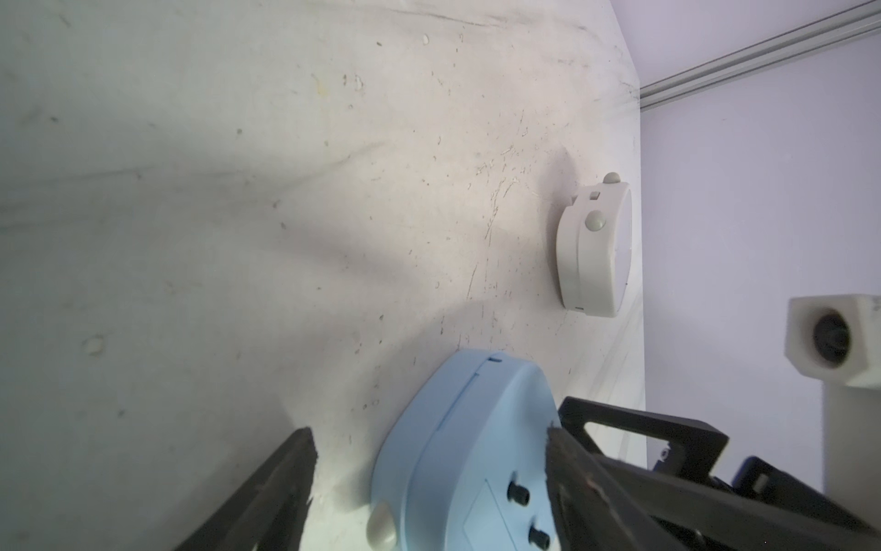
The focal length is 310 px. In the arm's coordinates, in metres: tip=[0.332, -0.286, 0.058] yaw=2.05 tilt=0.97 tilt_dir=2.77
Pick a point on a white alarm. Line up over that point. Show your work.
White alarm: at (594, 230)
Where the gripper would land: (362, 418)
Error right in the picture ~ 0.162 m
Error up in the picture ~ 0.090 m
Picture right, in the arm's axes = (cos(yaw), sin(yaw)) = (cos(2.05), sin(2.05)) = (-0.461, 0.887)
Picture up, in the arm's axes = (-sin(yaw), cos(yaw)) = (-0.887, -0.461)
Move = error right * picture right + error up * picture up = 0.162 * (-0.461, 0.887) + 0.090 * (-0.887, -0.461) = (-0.155, 0.102) m
Goal = tip + move = (0.332, -0.286) + (-0.155, 0.102) = (0.177, -0.184) m
Length of the move = sqrt((-0.155)**2 + 0.102**2) = 0.186 m
Lined up before the move (within 0.02 m)? 0.186 >= 0.02, so no
